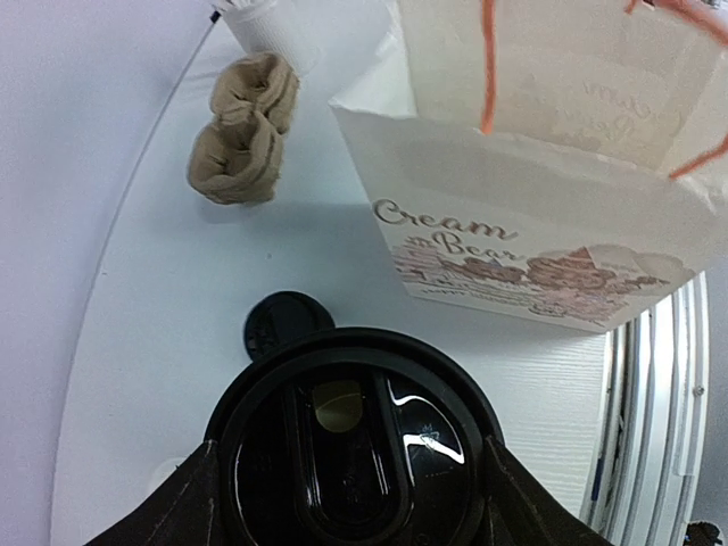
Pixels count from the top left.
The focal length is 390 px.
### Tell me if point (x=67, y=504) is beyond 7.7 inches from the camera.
yep

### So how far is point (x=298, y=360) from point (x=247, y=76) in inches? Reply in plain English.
Roughly 19.7 inches in a straight line.

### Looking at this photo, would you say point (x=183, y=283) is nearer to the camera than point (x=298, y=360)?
nope

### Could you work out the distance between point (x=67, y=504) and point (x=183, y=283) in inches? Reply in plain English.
Straight line: 16.7 inches.

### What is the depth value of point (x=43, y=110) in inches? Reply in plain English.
Close to 16.4 inches.

